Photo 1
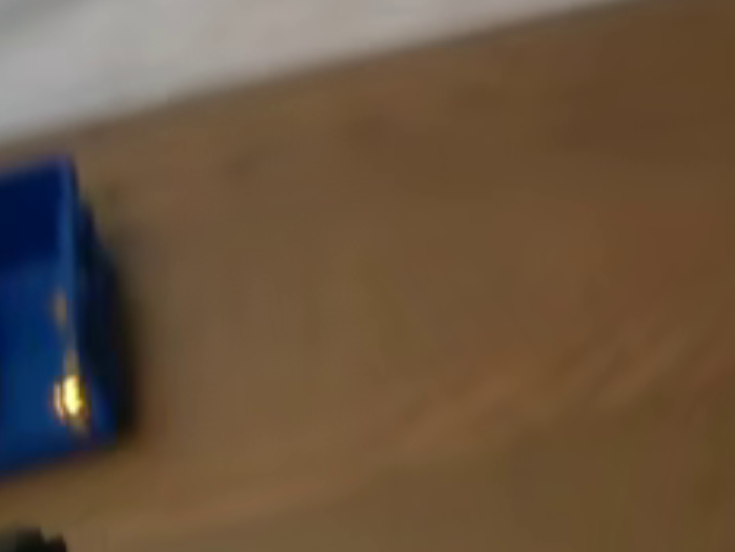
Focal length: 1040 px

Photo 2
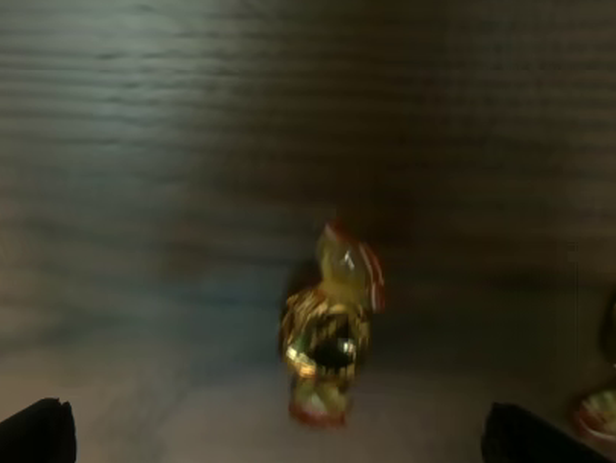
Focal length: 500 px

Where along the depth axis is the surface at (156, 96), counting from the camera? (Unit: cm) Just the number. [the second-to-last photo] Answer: 75.9
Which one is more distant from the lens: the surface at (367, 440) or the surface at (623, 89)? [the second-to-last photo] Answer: surface at (623, 89)
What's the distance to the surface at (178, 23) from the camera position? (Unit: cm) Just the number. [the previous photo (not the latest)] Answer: 71.5
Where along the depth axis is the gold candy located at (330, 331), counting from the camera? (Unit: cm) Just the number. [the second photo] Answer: 11.1
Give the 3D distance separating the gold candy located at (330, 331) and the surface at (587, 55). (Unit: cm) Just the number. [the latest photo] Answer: 7.8
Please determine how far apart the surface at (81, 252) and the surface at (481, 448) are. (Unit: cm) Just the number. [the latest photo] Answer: 11.8
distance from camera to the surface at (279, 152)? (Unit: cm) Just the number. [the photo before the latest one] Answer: 72.9
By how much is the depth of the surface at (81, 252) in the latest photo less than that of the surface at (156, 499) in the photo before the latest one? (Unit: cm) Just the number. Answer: 45.8
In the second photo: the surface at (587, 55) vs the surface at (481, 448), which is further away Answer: surface at (481, 448)
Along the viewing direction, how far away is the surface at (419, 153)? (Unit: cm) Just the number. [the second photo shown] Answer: 11.2
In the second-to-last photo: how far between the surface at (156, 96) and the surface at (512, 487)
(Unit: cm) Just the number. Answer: 39.2
